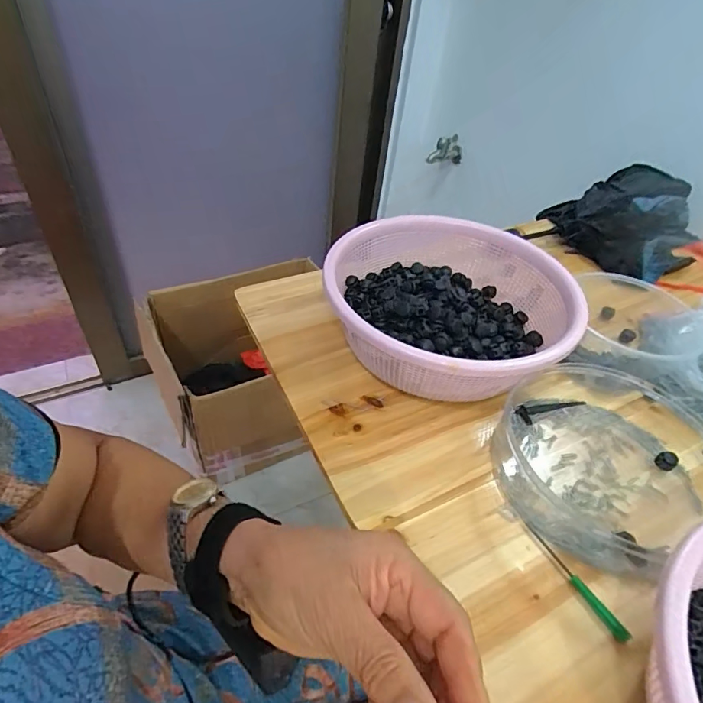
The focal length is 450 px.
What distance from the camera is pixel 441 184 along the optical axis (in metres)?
1.31

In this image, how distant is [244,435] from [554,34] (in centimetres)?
110.5

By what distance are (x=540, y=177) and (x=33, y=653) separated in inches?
56.75

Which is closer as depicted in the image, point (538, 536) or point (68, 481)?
point (68, 481)

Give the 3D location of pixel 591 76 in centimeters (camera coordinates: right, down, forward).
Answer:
(54.0, -62.4, 104.4)

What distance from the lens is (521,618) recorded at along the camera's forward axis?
0.36 m

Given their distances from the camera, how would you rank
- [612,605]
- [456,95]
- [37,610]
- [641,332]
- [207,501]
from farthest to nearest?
[456,95] > [641,332] > [612,605] > [207,501] > [37,610]

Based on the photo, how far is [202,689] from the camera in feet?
1.43

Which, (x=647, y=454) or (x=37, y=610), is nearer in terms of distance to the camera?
(x=37, y=610)

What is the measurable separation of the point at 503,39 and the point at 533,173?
382mm

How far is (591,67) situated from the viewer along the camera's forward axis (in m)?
1.02

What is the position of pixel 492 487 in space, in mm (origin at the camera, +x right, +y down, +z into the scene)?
(131, 128, 441)

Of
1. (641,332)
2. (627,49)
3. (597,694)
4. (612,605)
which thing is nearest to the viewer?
(597,694)

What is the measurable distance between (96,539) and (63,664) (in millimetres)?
135

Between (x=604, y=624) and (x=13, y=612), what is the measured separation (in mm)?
392

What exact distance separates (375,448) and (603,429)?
0.808 ft

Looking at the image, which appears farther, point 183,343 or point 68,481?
point 183,343

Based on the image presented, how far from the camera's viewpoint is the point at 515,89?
3.447 feet

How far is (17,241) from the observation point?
188.7cm

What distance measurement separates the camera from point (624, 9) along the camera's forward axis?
90.7 centimetres

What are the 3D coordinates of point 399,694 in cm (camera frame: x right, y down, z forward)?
(1.8, 13.7, 18.7)

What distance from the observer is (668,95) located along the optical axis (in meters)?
1.11

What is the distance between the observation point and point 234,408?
101.8 cm
